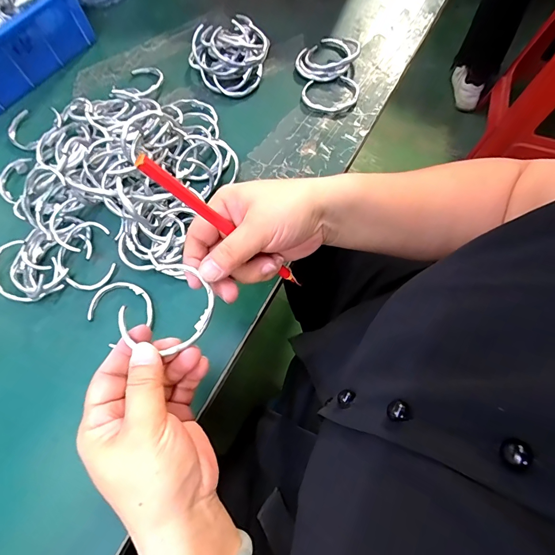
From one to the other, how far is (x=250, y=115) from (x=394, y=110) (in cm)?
112.9

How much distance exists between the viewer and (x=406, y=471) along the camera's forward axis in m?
0.151

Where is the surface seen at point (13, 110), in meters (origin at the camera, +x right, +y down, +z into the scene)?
(-0.328, -0.207, 0.426)

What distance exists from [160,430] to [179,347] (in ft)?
0.171

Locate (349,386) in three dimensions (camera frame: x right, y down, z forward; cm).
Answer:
(4.6, 7.0, 22.0)

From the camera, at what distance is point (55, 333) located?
0.325 meters

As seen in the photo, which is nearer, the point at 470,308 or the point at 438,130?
the point at 470,308

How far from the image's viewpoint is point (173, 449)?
0.192 m

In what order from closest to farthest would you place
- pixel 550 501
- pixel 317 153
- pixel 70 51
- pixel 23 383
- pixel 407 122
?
pixel 550 501 → pixel 23 383 → pixel 317 153 → pixel 70 51 → pixel 407 122

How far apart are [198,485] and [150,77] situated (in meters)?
0.455

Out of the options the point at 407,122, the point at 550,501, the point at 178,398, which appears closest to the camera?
the point at 550,501

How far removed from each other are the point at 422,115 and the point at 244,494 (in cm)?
142.5

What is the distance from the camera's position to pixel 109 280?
33.9 centimetres

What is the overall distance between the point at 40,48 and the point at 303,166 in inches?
14.01

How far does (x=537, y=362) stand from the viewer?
150 millimetres

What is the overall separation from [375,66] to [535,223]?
32.9 cm

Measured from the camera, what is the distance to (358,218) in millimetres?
266

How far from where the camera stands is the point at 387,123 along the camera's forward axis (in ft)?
4.255

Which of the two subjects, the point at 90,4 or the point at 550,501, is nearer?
the point at 550,501

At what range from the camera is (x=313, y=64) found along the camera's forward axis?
42.0cm

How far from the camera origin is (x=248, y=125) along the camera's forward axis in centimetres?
40.4

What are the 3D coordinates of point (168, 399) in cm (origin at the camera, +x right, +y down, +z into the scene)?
(-7.7, 8.7, 24.4)

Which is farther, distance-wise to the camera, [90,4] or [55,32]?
[90,4]
